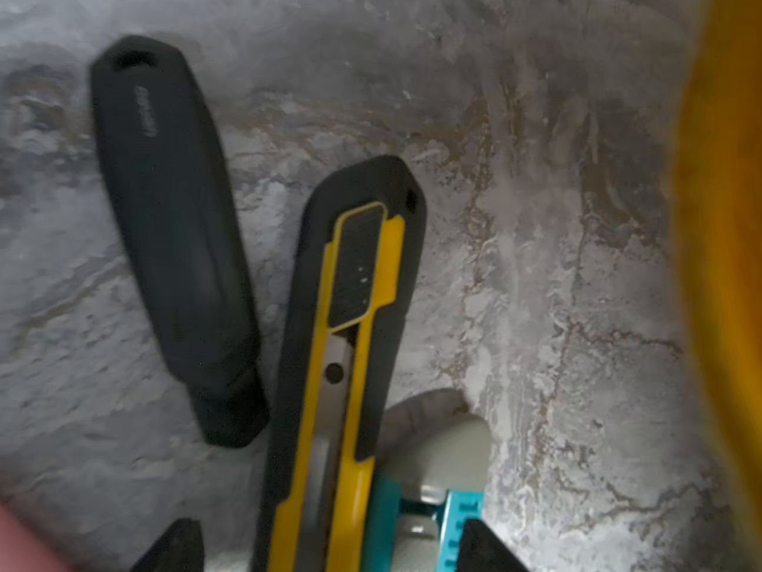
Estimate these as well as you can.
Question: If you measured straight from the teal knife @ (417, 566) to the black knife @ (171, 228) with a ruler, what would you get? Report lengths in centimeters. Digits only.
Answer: 10.8

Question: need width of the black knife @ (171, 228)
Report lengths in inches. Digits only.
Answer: 1.2

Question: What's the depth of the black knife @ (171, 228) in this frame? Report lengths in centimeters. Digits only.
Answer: 10.4

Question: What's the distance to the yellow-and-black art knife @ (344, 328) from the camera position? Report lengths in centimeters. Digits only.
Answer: 10.5

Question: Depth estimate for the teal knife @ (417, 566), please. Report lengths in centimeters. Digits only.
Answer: 10.8

